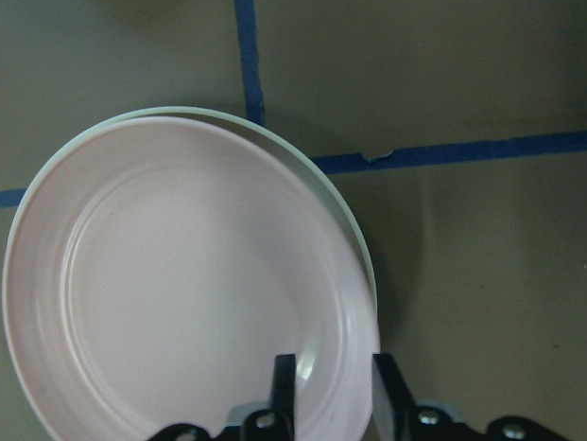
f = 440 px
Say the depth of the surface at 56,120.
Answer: About 26.6 cm from the camera.
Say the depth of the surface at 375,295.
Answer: About 22.1 cm from the camera.
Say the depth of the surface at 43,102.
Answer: About 26.5 cm from the camera.
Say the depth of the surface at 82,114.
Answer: About 26.1 cm from the camera.
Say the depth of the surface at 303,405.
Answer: About 23.7 cm from the camera.
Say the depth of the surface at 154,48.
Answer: About 24.8 cm from the camera.
